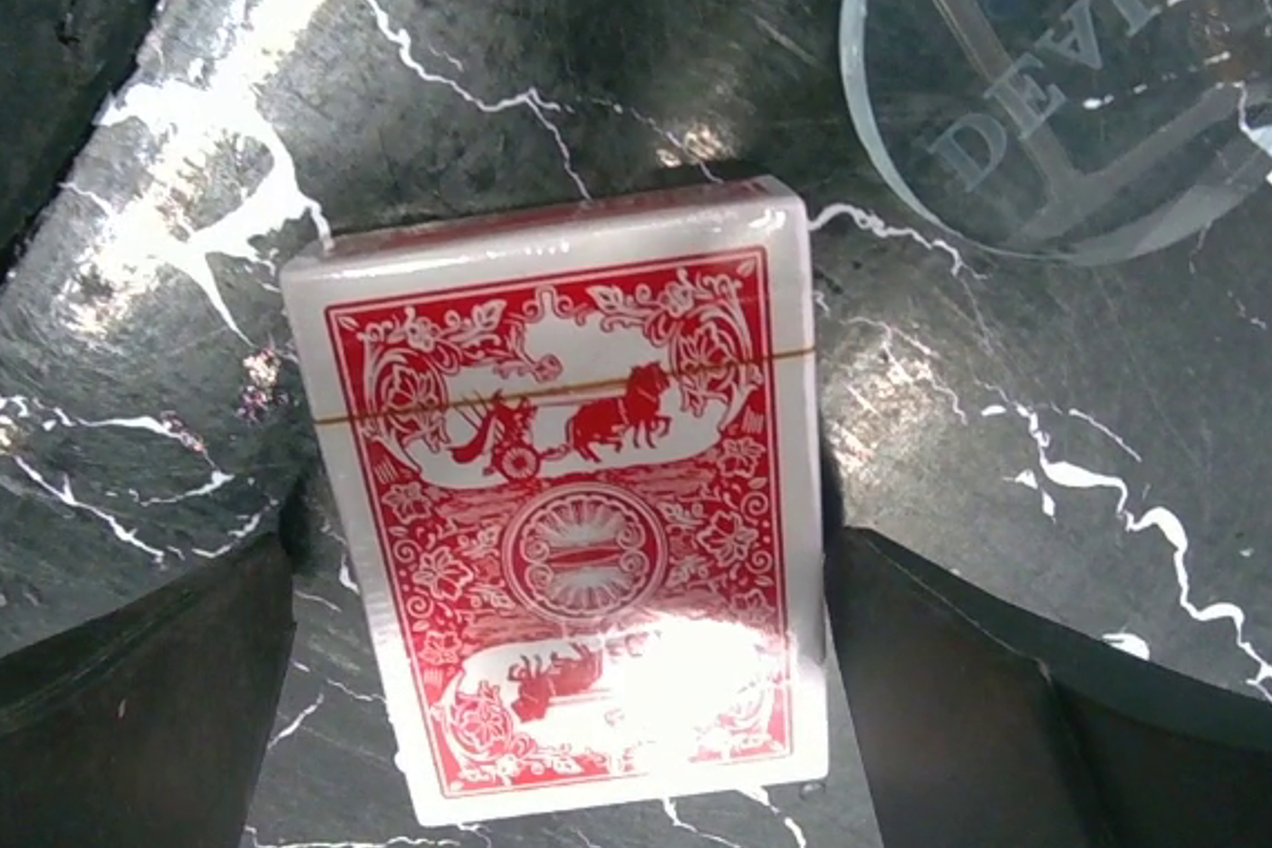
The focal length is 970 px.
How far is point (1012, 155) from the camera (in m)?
0.127
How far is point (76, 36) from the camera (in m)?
0.127
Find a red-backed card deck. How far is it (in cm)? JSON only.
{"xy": [561, 351], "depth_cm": 12.3}
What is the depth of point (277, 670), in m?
0.140
